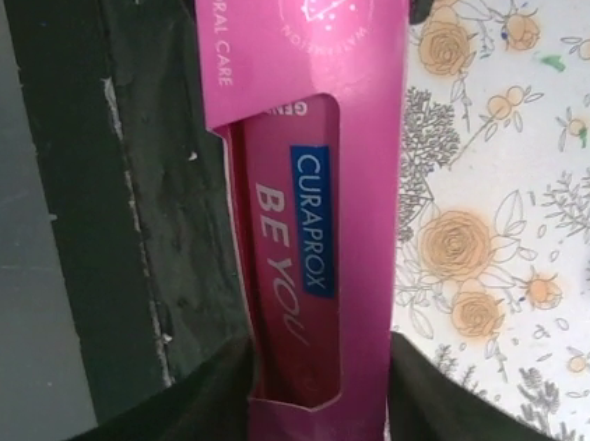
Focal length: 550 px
Between point x=336, y=3 and point x=190, y=34, which is further from where the shot was taken? point x=190, y=34
I want to know how far point x=87, y=246 is from point x=315, y=120. In centimeters, please. 27.5 cm
Depth check: which is nearer the camera, point x=297, y=154 or point x=87, y=246? point x=297, y=154
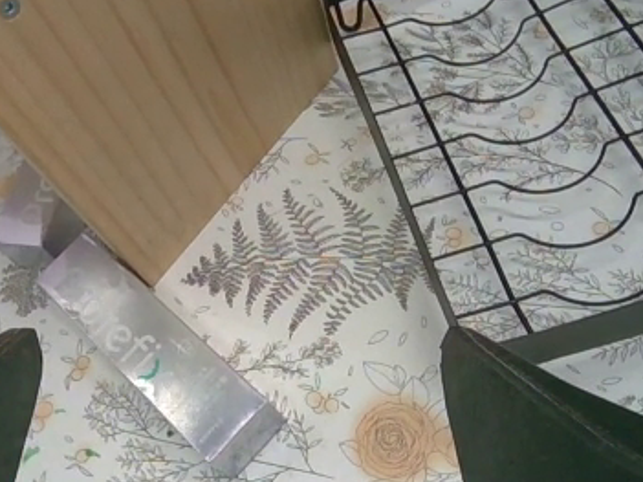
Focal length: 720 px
Between point x=458, y=74 and point x=198, y=63, which is further from where the shot was taken? point x=458, y=74
I want to know how far point x=99, y=314 is from point x=39, y=442. In centimeters, please. 8.9 cm
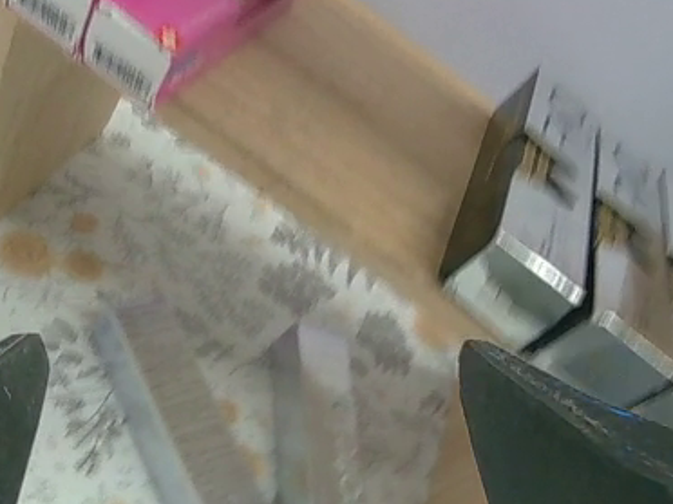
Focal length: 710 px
Between point x=530, y=300 and point x=350, y=302, which is further from where the shot was taken? point x=350, y=302
I want to know how far point x=237, y=6 is from point x=400, y=378. In centimeters, please. 36.5 cm
